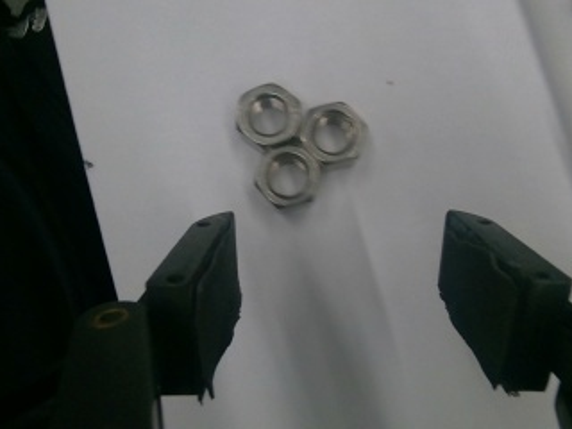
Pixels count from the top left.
Input: Is the width of the smaller nut at x=331, y=118 under 5 cm? Reply YES or NO.
Output: YES
Input: Is the small nut at x=269, y=133 less than 4.6 cm wide from edge to edge? Reply YES or NO.
Output: YES
Input: What displacement of the small nut at x=269, y=133, in camera-frame left/right, up/down and forward/back, would make it coincide with the smaller nut at x=331, y=118?
Output: 2.3 cm to the right, 0.5 cm up, 0.1 cm back
